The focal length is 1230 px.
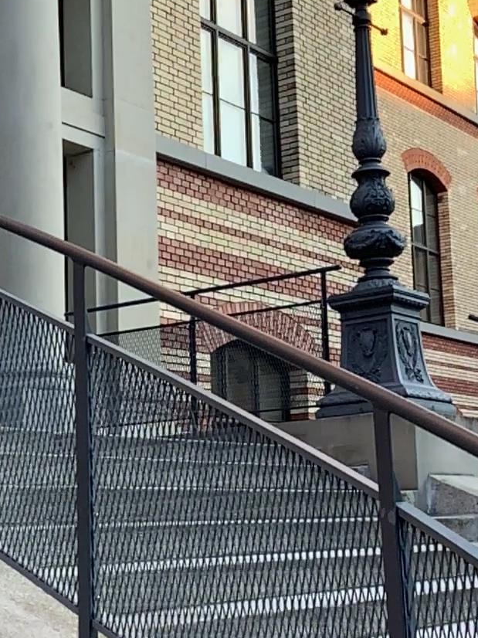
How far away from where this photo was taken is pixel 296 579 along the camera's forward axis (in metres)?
2.33

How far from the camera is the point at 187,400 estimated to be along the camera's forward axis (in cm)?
263

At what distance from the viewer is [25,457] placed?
3.01 m

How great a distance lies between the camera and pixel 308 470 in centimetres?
234

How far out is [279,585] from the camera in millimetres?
2370

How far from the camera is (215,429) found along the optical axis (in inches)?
100
